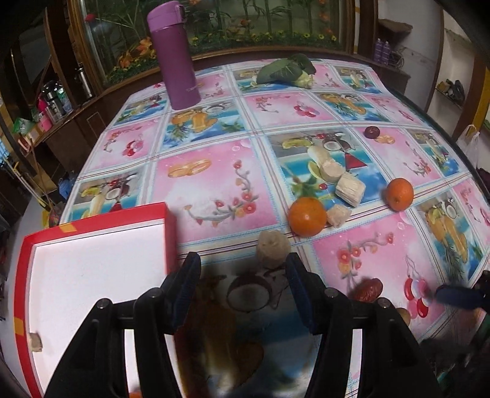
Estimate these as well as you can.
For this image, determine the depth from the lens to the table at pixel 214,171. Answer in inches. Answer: about 8 inches
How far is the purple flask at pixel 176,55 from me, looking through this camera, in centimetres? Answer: about 23 centimetres
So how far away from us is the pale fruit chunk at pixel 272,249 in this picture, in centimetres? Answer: about 13 centimetres
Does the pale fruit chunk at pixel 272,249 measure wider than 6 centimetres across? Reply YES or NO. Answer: NO
